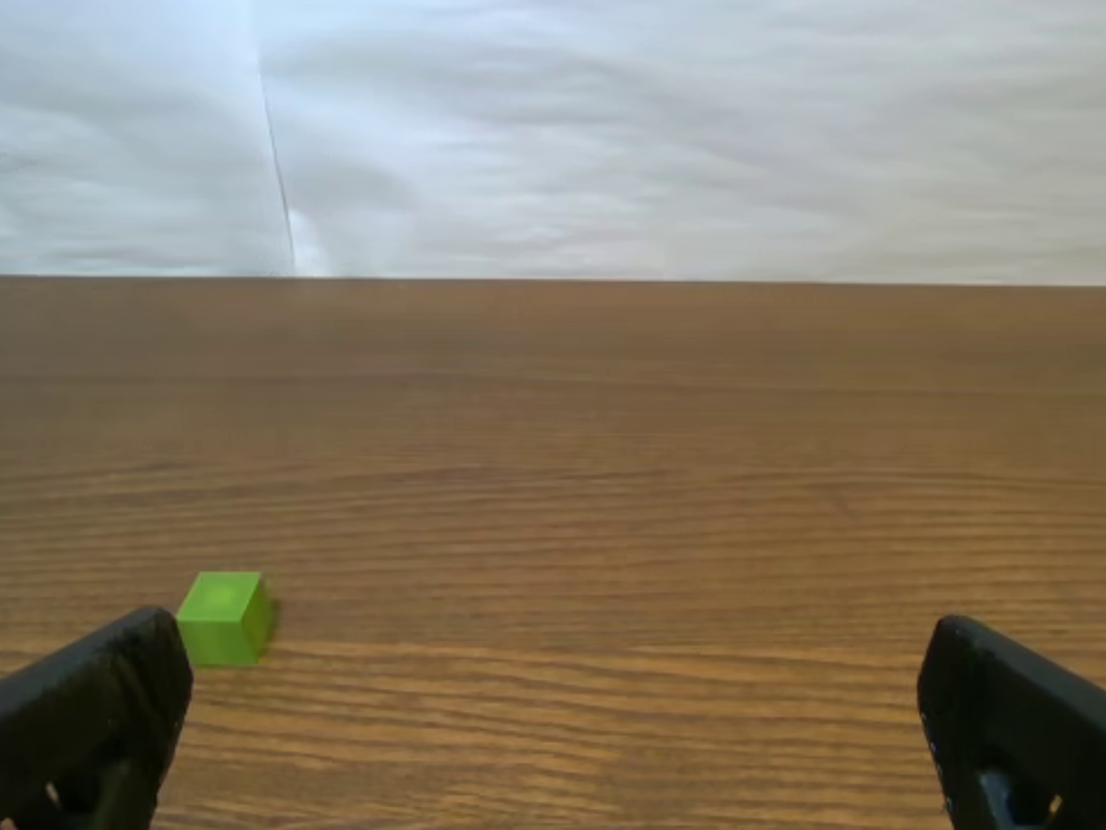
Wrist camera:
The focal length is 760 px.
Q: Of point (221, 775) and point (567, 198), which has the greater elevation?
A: Point (567, 198).
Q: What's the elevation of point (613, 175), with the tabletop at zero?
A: 8.6 centimetres.
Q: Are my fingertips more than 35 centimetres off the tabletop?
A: No.
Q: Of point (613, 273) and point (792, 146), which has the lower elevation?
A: Point (613, 273).
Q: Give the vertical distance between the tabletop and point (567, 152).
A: 10.3 centimetres.
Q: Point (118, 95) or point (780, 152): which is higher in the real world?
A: Point (118, 95).
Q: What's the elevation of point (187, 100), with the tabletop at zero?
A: 14.1 centimetres.
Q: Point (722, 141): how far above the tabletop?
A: 11.2 centimetres.
